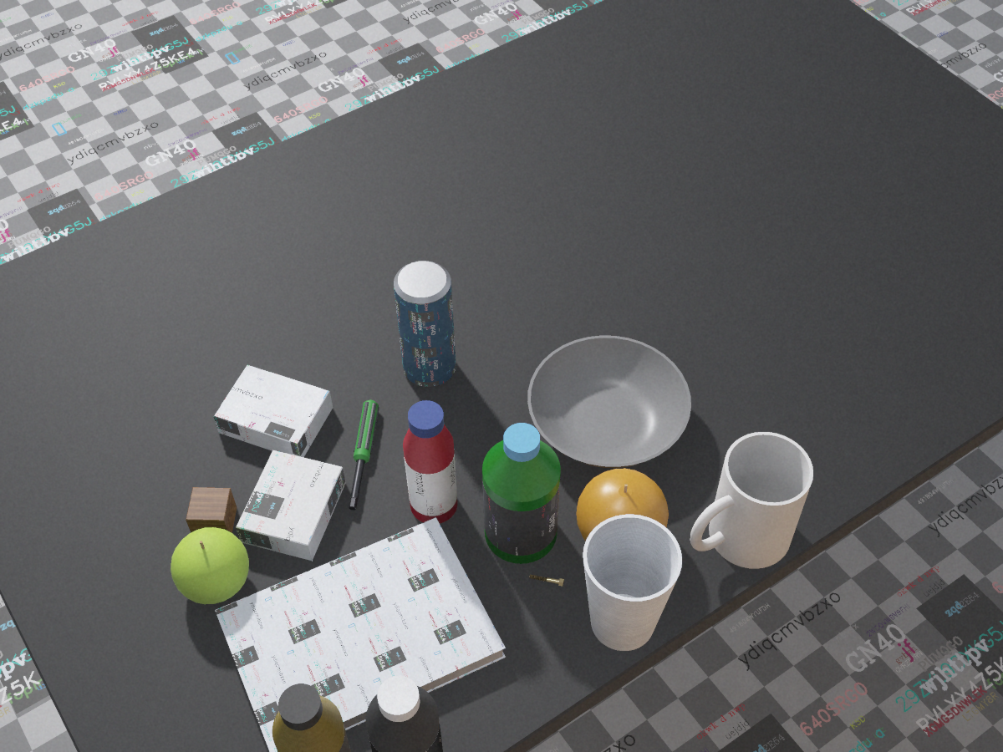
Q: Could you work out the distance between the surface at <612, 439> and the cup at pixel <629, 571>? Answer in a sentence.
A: The 3D distance between the surface at <612, 439> and the cup at pixel <629, 571> comes to 166 millimeters.
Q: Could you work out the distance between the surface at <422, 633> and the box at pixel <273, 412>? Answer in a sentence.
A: The 3D distance between the surface at <422, 633> and the box at pixel <273, 412> comes to 270 millimeters.
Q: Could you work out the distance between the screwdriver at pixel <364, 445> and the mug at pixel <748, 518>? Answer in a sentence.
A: The 3D distance between the screwdriver at pixel <364, 445> and the mug at pixel <748, 518> comes to 365 millimeters.
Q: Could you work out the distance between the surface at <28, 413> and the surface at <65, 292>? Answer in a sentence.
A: The 3D distance between the surface at <28, 413> and the surface at <65, 292> comes to 157 millimeters.
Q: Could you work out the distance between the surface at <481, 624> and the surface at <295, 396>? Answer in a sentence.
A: The 3D distance between the surface at <481, 624> and the surface at <295, 396> comes to 297 millimeters.
